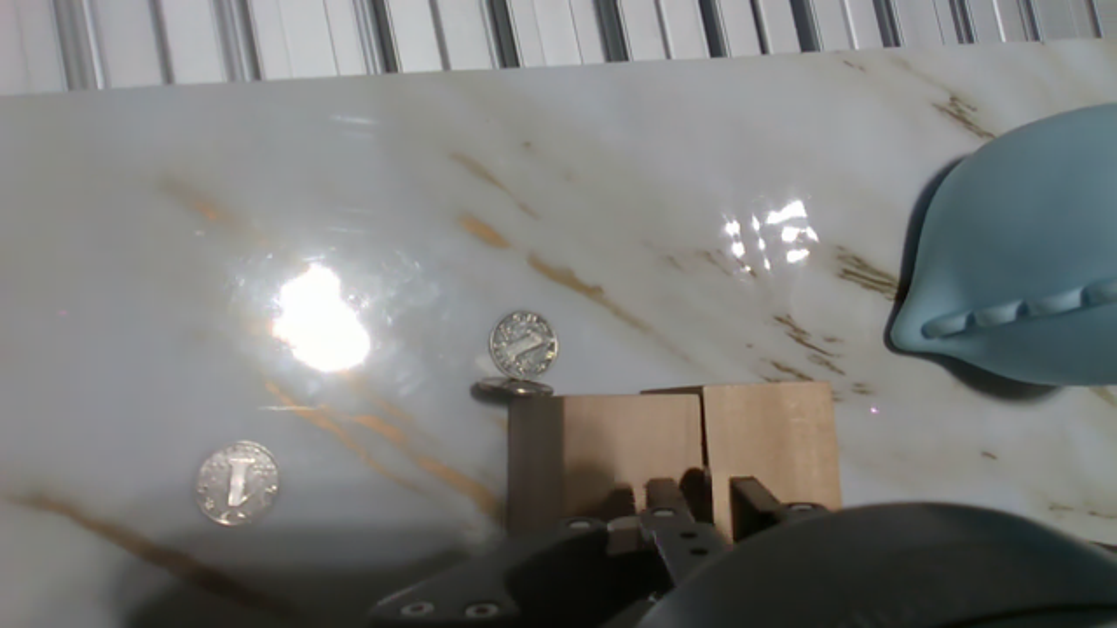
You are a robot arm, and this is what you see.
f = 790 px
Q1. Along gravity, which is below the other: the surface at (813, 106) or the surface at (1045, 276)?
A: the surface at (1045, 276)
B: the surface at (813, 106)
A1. B: the surface at (813, 106)

